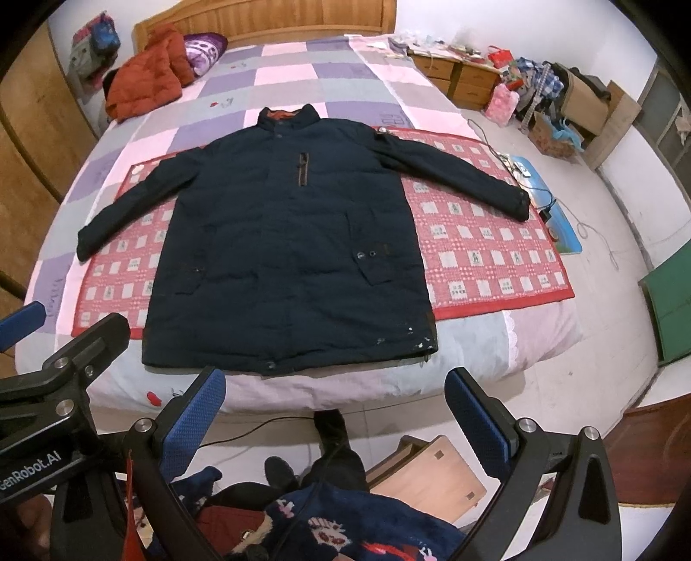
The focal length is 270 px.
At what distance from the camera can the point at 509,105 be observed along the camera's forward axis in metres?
1.613

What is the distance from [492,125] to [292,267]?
2498mm

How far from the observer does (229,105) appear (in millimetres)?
910

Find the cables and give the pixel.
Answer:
(552, 200)

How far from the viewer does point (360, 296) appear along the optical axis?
1.735ft

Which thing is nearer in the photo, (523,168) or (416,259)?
(416,259)

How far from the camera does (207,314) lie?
49.7cm

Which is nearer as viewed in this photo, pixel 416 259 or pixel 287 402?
pixel 287 402

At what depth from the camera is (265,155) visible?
0.705 meters

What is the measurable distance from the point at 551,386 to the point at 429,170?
1.167 m

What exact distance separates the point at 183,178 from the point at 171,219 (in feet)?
0.503

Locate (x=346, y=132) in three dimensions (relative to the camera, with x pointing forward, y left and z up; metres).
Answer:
(0.742, -0.025, 0.514)

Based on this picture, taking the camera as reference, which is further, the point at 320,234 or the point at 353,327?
the point at 320,234

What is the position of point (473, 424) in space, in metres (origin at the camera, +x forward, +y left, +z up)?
(0.083, -0.052, -0.051)

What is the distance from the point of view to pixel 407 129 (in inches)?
32.81

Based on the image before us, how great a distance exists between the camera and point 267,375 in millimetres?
473

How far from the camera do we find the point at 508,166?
99.8 centimetres

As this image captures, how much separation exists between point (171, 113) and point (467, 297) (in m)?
1.511
